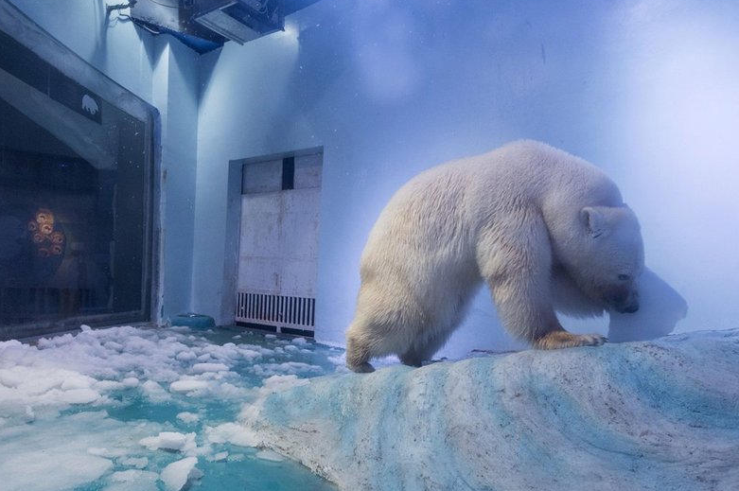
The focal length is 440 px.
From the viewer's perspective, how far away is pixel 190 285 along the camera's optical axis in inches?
214

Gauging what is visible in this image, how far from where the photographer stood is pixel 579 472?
1124mm

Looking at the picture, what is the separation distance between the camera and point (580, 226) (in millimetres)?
1873

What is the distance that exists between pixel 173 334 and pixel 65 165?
2078mm

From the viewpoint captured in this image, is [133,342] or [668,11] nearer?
[668,11]

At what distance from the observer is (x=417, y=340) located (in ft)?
7.41

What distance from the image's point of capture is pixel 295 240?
4.89m

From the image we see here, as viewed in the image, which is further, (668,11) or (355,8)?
(355,8)

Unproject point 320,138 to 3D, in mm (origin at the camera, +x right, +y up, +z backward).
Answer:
(-526, 1083, -4496)

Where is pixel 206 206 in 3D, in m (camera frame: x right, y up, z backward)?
(-2.04, 0.48, -5.37)

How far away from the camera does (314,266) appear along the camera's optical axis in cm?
473

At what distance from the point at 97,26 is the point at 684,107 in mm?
5001

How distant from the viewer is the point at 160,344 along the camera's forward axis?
3.73 m

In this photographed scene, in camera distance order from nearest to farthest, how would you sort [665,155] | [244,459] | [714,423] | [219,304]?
[714,423] < [244,459] < [665,155] < [219,304]

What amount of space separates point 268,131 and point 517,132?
2701 millimetres

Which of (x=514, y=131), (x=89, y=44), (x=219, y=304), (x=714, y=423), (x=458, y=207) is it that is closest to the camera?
(x=714, y=423)

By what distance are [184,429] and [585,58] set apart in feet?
10.9

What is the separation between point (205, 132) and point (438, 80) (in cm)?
308

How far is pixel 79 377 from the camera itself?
2.50m

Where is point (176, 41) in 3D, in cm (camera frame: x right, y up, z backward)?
(-233, 244, -517)

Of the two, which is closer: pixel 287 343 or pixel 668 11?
pixel 668 11

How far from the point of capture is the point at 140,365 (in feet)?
9.95

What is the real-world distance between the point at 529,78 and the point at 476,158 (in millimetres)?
1508
